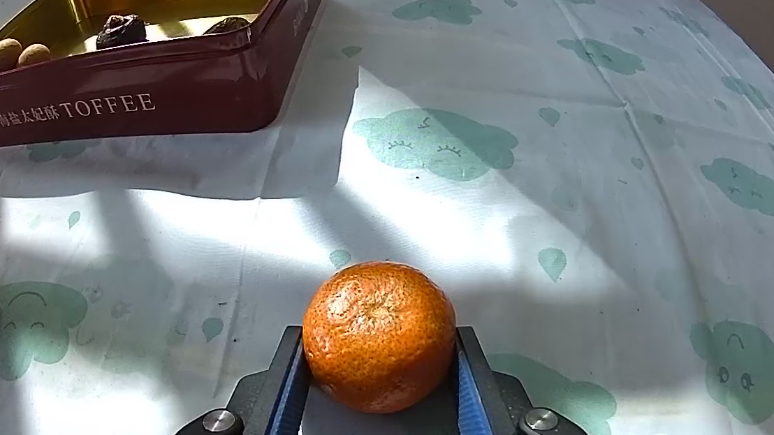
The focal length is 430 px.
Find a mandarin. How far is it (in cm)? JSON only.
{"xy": [378, 336], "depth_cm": 9.9}
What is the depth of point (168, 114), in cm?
18.2
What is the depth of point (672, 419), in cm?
11.1
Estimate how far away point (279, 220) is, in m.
0.159
